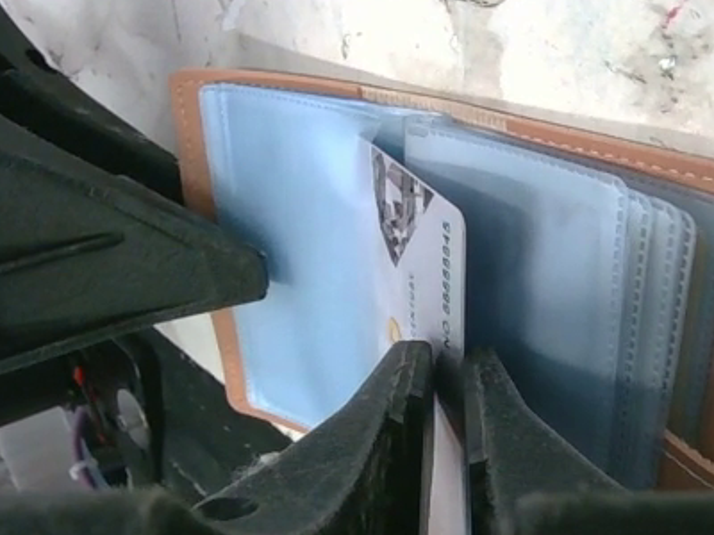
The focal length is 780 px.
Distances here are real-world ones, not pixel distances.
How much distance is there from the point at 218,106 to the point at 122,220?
36mm

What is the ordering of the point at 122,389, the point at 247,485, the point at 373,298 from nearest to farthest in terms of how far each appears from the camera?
the point at 247,485
the point at 373,298
the point at 122,389

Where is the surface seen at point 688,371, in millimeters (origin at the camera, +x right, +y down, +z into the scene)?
(55, 17, 122)

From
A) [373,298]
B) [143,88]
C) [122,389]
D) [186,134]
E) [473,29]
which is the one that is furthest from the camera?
[122,389]

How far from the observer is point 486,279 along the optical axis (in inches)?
5.75

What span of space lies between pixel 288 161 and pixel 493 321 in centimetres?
7.0

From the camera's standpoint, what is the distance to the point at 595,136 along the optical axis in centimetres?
13.0

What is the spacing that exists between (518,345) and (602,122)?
4.4cm

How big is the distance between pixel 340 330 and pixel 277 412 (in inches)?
1.84

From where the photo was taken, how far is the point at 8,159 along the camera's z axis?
18.2 centimetres

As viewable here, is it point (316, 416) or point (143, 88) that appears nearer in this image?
point (316, 416)

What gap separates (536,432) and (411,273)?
6.3 centimetres

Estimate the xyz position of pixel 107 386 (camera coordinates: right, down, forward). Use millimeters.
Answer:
(-114, 55, 383)

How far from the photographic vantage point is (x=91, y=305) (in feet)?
0.66

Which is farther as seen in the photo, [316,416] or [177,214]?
[316,416]

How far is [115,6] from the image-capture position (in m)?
0.28

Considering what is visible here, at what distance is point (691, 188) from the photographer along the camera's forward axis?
0.381 ft

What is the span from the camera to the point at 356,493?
3.13 inches

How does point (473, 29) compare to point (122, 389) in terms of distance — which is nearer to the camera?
point (473, 29)

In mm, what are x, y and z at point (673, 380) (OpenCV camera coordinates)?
(52, 19, 120)

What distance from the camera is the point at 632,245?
120mm

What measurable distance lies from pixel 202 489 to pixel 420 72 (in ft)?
0.78

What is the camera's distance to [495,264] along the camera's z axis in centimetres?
14.3
